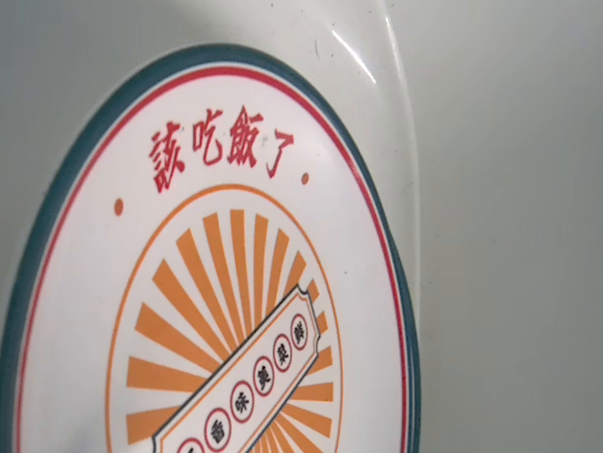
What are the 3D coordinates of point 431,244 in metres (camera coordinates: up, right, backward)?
(-0.010, 0.052, -0.249)

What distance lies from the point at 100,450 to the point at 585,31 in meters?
0.20

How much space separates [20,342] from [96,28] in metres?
0.08

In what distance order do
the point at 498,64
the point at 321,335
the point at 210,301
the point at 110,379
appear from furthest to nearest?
the point at 498,64, the point at 321,335, the point at 210,301, the point at 110,379

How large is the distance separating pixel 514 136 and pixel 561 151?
16 mm

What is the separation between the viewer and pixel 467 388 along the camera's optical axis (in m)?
0.23

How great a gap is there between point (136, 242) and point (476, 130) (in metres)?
0.16

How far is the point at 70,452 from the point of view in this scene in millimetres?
100

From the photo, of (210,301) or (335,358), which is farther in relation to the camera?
(335,358)

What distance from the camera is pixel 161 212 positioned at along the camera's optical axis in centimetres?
13.1

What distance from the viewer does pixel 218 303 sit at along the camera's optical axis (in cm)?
14.7

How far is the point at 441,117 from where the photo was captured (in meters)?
0.25

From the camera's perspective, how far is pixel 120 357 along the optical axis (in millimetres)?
117

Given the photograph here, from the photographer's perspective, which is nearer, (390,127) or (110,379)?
(110,379)

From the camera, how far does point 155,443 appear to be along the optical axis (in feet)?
0.40

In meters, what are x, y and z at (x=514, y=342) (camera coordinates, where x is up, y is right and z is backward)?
(-0.045, 0.081, -0.230)

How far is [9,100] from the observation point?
0.379 feet

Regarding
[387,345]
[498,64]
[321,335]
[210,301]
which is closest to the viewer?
[210,301]

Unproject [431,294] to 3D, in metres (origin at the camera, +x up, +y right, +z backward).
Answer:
(-0.030, 0.053, -0.247)

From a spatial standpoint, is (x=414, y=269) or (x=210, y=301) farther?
(x=414, y=269)

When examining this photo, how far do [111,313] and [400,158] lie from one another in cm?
16.1

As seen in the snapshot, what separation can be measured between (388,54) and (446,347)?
11.1cm

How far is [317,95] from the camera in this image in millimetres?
178
